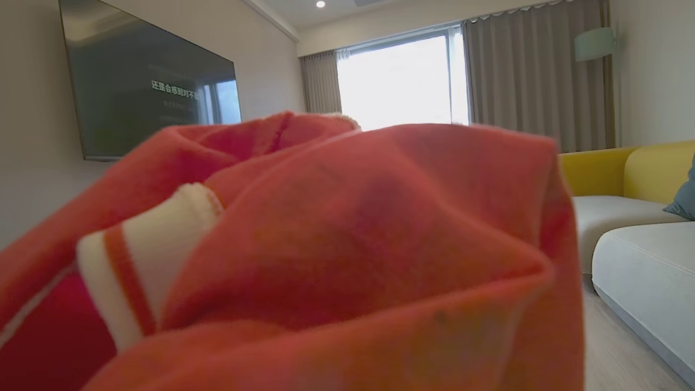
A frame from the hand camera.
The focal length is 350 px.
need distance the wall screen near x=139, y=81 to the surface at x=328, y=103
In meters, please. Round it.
2.1 m
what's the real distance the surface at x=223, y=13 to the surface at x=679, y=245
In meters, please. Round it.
2.8 m
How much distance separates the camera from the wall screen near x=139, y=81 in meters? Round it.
1.6 m
